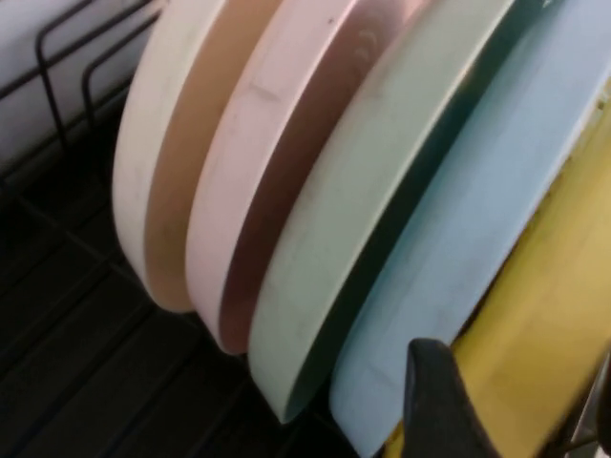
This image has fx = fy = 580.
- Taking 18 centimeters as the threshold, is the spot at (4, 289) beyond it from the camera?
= yep
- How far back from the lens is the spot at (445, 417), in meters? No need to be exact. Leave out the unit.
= 0.08
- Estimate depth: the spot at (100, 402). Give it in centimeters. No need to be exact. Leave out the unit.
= 29
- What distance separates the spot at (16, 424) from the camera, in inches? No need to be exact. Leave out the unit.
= 11
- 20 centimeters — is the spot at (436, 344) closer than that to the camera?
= yep
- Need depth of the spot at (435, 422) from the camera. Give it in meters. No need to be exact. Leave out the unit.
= 0.08
